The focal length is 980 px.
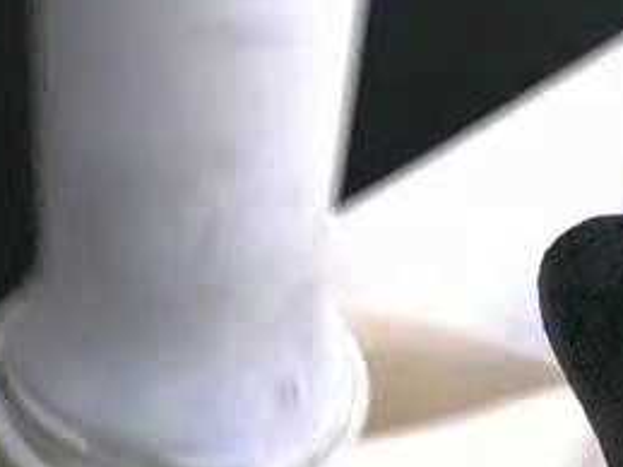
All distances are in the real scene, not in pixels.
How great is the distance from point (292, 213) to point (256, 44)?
0.082 feet

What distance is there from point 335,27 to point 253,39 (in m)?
0.013

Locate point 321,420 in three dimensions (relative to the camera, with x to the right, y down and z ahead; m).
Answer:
(0.001, 0.026, 0.143)

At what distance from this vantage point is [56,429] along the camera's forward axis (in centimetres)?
13.9

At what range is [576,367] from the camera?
101mm

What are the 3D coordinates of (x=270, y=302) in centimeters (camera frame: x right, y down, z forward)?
(-0.6, 0.9, 13.3)

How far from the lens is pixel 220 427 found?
0.136m

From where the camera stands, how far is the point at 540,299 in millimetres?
110

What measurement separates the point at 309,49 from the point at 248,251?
1.08 inches

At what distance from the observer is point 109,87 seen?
0.377 feet

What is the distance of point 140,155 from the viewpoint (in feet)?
0.387

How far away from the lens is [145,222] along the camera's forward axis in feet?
0.404

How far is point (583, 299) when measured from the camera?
0.098 meters

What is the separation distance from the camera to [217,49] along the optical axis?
112 mm

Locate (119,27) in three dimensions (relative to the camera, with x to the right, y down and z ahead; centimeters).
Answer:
(-2.2, -2.4, 11.1)
